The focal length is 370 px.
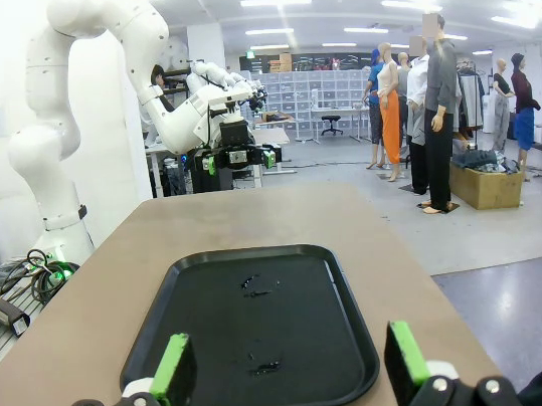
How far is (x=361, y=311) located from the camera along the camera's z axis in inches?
15.98

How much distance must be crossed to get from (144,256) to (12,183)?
6.256 ft

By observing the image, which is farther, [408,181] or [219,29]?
[219,29]

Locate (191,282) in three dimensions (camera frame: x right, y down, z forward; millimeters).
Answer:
(-114, 115, 512)

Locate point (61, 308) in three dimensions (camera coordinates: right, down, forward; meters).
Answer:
(-0.309, 0.153, 0.466)

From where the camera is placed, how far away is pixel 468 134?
4.384 meters

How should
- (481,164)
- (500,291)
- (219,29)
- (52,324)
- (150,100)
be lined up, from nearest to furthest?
(52,324) → (150,100) → (500,291) → (481,164) → (219,29)

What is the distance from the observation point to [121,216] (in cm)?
198.6

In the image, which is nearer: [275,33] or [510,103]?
[510,103]

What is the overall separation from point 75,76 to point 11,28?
589mm

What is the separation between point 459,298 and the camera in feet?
6.243

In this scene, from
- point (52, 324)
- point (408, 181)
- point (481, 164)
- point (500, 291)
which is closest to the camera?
point (52, 324)

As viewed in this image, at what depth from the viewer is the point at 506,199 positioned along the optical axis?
10.434 ft

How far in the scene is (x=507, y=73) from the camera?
4.846 meters

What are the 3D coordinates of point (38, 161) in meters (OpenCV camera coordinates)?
(-0.525, -0.101, 0.714)

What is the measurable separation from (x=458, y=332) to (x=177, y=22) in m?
6.122

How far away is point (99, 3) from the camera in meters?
0.682

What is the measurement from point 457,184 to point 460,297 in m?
2.106

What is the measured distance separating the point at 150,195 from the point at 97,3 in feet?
5.128

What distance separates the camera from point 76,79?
5.644 feet

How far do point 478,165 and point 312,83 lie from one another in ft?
10.836

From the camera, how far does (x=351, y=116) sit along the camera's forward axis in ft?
20.091

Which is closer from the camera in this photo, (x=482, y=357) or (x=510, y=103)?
(x=482, y=357)
